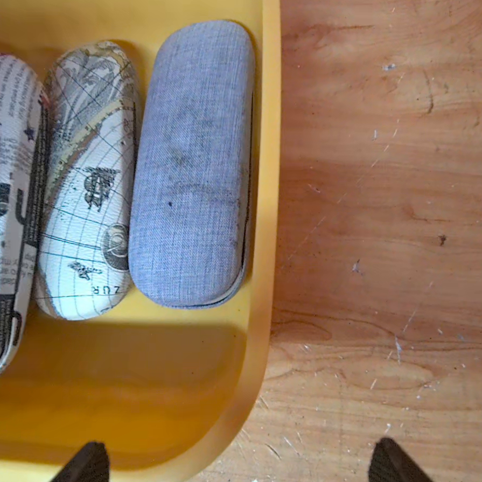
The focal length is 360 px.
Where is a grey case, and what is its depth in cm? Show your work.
Location: (188, 219)
Endpoints: (185, 308), (197, 24)
Size in the image = √((197 − 185)² + (308 − 24)²) = 284 px
Physical size ≈ 15.3 cm
Distance = focal length × physical size / size in the image = 360 × 15.3 / 284 = 19.4 cm
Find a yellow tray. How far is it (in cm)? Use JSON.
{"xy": [145, 379], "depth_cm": 20.4}
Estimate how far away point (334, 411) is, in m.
0.18
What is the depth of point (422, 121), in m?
0.21
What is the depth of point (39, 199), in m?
0.19
